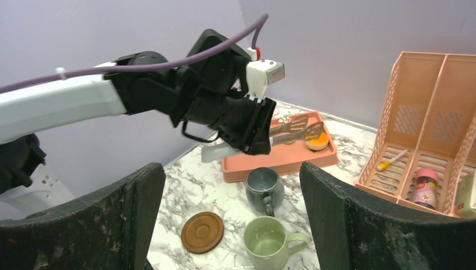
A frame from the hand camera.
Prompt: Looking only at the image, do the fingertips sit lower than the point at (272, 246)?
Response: no

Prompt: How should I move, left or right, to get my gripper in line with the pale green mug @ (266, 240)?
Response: right

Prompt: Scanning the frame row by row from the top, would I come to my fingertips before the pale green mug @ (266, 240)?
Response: yes

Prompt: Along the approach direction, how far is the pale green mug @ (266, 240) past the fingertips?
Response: 9 centimeters

